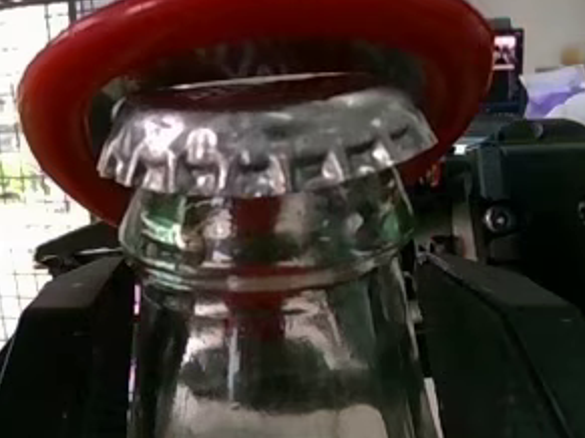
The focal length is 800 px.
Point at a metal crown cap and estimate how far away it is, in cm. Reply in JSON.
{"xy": [256, 135], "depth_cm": 7.4}
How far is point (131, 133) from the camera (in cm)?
8.0
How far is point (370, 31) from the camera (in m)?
0.080
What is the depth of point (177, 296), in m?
0.086
